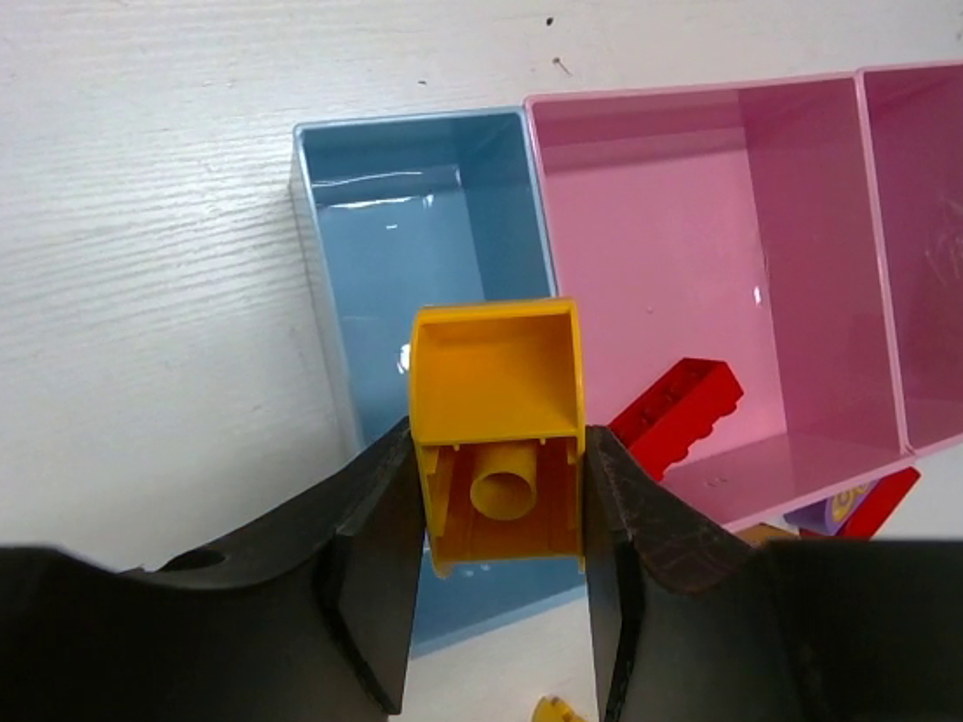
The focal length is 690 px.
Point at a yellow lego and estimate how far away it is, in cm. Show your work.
Position in the image: (495, 406)
Opposite edges: (490, 302), (505, 558)
Span in pixels = √((505 − 490)² + (558 − 302)²) = 256 px
Actual span ≈ 5.6 cm
Distance from the camera = focal length × actual span / span in pixels = 690 × 5.6 / 256 = 15.1 cm
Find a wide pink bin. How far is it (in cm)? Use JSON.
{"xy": [711, 223], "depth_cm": 33.6}
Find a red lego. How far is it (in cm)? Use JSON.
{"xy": [676, 411], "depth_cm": 29.3}
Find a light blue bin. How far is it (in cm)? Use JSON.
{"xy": [417, 207], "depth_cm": 28.2}
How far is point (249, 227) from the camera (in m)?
0.262
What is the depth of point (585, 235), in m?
0.311
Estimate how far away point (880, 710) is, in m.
0.030
